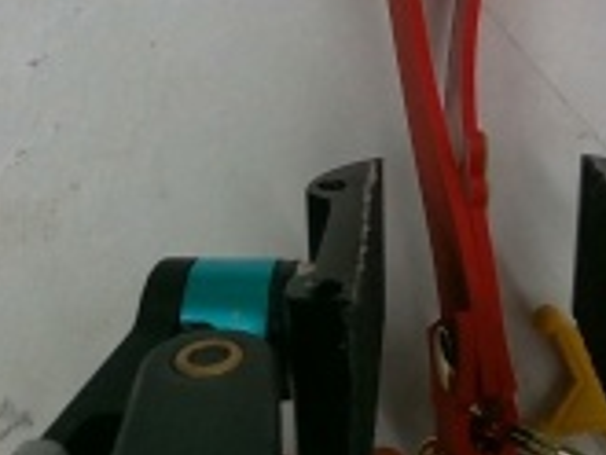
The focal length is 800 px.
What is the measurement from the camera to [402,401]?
114mm

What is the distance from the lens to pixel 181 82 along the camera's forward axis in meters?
0.132

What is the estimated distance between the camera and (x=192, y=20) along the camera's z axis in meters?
0.133

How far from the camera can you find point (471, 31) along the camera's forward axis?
119 millimetres

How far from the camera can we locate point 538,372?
0.365 feet

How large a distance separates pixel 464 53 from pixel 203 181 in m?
0.045

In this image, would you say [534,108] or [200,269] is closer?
[200,269]

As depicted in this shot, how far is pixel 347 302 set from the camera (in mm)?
70

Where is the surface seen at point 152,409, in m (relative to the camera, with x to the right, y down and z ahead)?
(-0.011, 0.014, 0.064)

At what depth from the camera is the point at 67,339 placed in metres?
0.129

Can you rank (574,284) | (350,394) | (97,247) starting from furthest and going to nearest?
(97,247) → (574,284) → (350,394)

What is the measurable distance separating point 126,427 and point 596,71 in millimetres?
88

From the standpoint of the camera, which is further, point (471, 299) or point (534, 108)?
point (534, 108)

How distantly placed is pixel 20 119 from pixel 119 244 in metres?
0.028

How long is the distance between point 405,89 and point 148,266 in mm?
48

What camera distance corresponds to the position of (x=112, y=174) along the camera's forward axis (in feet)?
0.432

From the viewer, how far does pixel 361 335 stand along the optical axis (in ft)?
0.243

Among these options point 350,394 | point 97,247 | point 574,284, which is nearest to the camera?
point 350,394

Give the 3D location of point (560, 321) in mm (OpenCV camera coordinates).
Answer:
(37, 13, 111)

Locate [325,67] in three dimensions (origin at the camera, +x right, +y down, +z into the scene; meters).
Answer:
(0.004, -0.025, 0.126)

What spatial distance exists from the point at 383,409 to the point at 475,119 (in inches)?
1.75

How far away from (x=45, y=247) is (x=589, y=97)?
0.088m
